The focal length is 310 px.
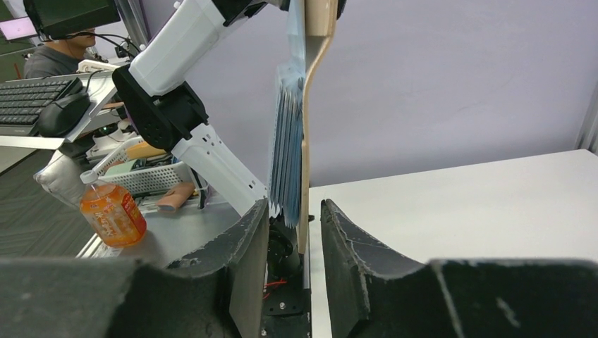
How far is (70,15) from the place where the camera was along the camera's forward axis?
573 mm

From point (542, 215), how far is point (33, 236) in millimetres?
3052

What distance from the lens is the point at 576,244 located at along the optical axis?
0.532 metres

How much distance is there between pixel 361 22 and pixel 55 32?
64.7cm

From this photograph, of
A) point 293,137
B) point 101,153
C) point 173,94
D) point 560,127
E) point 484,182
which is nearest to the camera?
point 293,137

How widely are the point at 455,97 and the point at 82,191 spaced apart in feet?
5.005

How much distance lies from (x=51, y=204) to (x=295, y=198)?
335.3 centimetres

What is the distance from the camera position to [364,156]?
82.1 centimetres

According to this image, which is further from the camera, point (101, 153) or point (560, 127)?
point (101, 153)

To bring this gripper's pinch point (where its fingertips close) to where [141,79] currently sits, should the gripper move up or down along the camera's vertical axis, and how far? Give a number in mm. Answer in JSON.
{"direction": "up", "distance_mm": 138}

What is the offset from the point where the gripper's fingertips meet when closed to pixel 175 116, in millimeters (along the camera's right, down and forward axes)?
(-175, -94, 289)

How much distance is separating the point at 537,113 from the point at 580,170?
16.2 centimetres

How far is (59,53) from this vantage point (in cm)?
128.0

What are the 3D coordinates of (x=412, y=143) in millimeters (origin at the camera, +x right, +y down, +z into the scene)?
(300, -70, 797)

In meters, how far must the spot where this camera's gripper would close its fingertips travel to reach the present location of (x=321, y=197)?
0.638

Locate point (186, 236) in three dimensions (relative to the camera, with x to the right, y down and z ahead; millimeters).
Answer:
(-271, 164, 744)

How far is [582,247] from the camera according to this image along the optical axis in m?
0.525

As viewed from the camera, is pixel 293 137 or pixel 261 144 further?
pixel 261 144

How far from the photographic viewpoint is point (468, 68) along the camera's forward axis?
0.692 metres

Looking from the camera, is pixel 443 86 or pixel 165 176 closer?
pixel 443 86

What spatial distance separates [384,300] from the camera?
0.049m

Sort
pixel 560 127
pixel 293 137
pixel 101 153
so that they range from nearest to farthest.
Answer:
pixel 293 137 < pixel 560 127 < pixel 101 153

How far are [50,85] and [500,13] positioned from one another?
0.926 meters

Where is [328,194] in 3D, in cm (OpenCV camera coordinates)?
(7.9, 6.4, 78.7)

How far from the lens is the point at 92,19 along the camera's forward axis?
54.0cm

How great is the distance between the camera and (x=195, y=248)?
2.314ft

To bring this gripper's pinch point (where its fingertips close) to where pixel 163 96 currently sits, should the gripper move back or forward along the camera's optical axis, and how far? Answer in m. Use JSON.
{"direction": "forward", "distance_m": 0.284}
